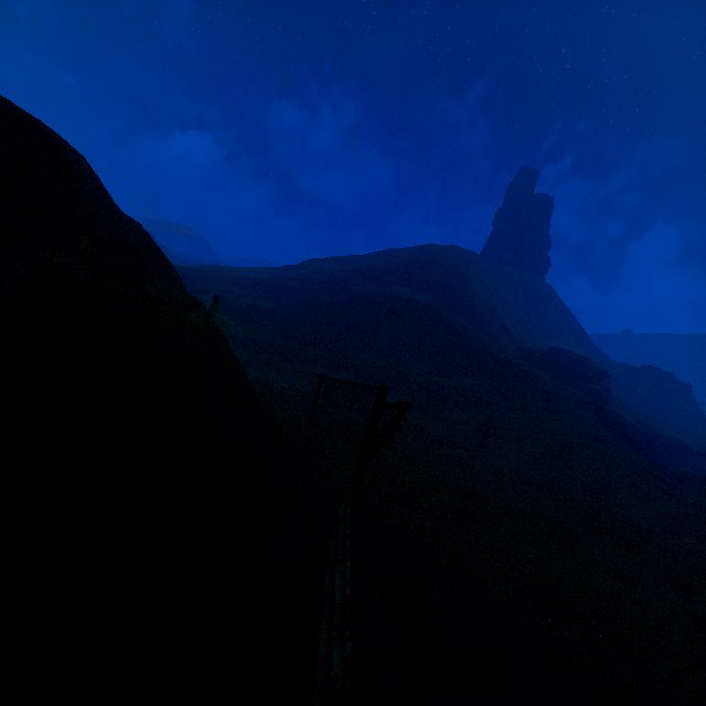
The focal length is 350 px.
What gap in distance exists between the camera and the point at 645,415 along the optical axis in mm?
51438

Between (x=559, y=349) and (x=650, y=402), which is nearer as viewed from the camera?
(x=559, y=349)

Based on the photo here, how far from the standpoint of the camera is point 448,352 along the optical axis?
3594cm

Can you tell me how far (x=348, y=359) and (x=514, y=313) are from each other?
4688 cm

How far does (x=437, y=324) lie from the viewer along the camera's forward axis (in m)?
39.1

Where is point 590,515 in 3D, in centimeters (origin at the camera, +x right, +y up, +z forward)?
(812, -556, 1206)

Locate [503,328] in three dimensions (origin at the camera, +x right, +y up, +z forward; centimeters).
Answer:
(2162, 356, 5069)

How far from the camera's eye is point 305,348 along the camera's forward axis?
32.2 meters

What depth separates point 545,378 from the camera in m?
33.7

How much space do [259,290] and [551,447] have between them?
40.2 metres

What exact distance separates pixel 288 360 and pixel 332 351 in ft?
16.8

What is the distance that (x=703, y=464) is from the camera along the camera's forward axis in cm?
3656

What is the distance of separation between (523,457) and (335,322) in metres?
23.1

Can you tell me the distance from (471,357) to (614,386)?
3844cm

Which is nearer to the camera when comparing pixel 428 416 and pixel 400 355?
pixel 428 416

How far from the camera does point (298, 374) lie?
2748 cm

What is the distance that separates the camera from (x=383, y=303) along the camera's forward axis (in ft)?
133

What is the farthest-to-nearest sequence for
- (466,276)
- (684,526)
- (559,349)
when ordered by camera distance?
(466,276), (559,349), (684,526)

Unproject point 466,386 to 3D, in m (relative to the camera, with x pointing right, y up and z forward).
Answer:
(9.73, -2.90, 30.38)

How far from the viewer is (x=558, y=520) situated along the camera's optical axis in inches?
463

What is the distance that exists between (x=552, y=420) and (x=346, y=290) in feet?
91.7

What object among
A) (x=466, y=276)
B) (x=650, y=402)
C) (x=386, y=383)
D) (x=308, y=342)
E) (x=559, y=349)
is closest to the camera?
(x=386, y=383)

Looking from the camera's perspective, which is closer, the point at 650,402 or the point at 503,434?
the point at 503,434
